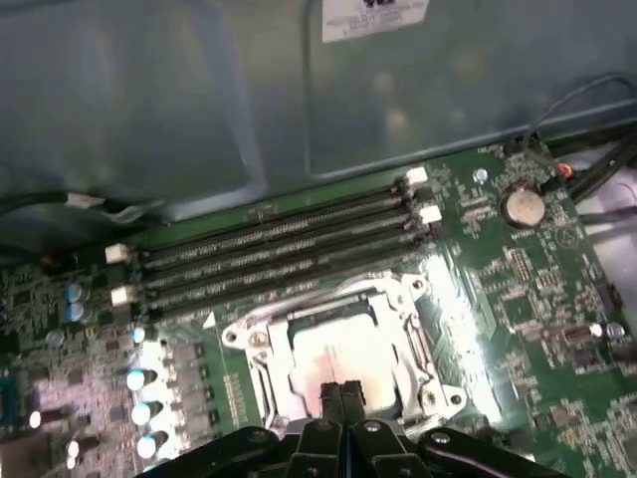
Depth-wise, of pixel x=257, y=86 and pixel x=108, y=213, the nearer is pixel x=257, y=86.
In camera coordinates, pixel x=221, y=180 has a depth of 7.2 in.
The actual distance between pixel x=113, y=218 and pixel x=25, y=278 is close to 2.5 in.
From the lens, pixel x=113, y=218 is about 7.2 in away.
